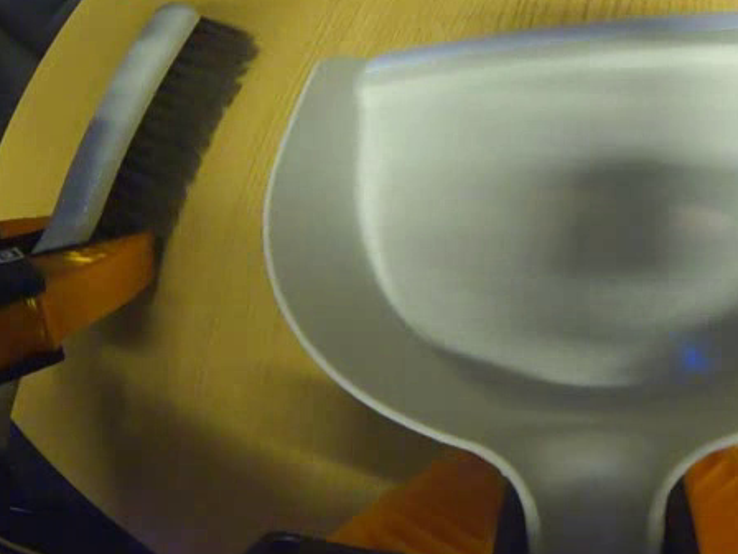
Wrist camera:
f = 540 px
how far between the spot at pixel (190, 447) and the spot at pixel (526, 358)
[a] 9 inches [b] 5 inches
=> b
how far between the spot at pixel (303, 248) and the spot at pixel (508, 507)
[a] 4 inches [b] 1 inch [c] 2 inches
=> a
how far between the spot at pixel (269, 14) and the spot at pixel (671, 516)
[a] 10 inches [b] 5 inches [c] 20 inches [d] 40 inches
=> a
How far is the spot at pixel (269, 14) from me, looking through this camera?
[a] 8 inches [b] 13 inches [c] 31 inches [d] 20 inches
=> a
